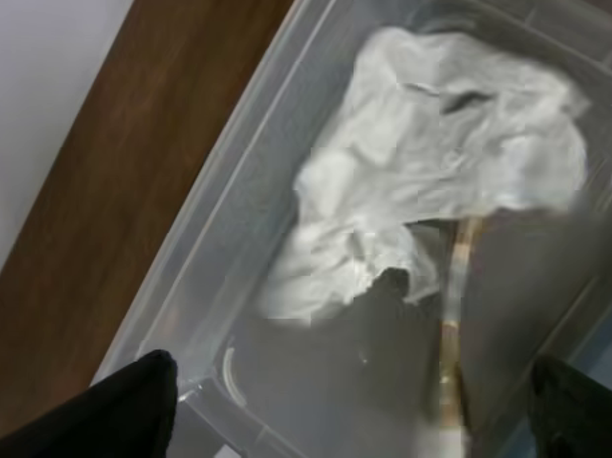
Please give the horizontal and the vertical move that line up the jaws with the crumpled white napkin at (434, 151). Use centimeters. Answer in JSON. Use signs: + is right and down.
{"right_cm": 4.2, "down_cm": -0.8}
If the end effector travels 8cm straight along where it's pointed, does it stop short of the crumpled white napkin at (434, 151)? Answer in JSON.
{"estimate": true}
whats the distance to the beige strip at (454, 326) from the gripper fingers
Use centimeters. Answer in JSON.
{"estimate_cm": 15.9}
